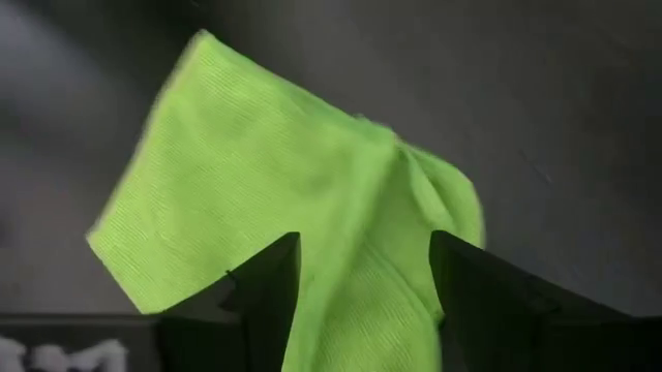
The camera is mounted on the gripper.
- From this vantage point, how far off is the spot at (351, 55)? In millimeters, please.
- 203 mm
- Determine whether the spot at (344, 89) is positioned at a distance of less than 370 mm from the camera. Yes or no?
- yes
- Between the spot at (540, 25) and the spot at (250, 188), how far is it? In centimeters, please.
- 18.2 cm
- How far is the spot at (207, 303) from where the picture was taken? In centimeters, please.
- 6.1 cm
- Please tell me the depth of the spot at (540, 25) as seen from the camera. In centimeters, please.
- 17.9 cm
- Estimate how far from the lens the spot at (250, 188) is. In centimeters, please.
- 19.2 cm
